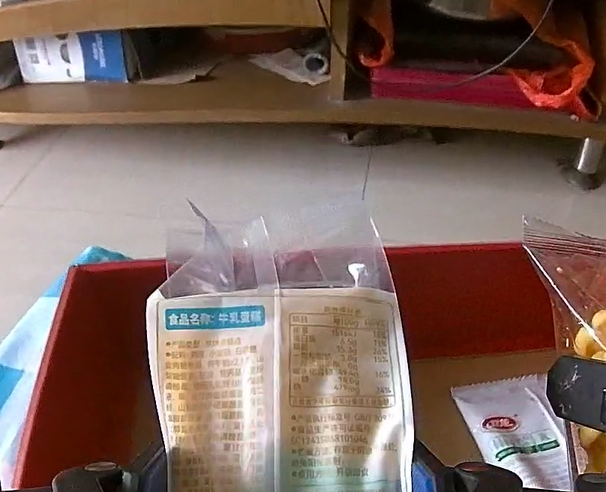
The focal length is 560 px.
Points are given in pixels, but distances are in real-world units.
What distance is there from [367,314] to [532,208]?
0.753 m

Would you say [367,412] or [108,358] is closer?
[367,412]

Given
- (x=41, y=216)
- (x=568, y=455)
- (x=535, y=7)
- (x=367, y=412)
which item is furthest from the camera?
(x=41, y=216)

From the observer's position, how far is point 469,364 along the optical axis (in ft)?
0.908

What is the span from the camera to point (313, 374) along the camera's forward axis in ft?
0.432

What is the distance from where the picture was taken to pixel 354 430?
12.7cm

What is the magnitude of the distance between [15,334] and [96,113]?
61.2 centimetres

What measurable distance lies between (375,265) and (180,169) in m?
0.790

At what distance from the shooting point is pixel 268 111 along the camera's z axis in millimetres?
805

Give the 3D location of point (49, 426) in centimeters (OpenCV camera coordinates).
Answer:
(-9.5, 6.5, 18.5)

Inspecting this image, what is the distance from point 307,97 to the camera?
823mm

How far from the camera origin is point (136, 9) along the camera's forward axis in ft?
2.326

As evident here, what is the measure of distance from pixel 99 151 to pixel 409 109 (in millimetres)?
541

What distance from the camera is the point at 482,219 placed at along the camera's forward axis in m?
0.791

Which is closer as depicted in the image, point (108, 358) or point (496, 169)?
point (108, 358)

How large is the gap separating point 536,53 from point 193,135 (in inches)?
23.11

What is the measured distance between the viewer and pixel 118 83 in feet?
2.910

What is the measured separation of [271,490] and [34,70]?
3.284 feet

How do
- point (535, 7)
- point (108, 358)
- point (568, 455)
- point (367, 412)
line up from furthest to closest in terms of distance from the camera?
point (535, 7)
point (108, 358)
point (568, 455)
point (367, 412)

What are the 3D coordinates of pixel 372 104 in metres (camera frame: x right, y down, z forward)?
(0.099, -0.204, 0.787)

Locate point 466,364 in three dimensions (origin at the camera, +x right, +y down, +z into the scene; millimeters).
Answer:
(85, 60, 277)

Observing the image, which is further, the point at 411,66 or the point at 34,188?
the point at 34,188

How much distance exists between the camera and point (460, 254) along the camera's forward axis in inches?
9.76
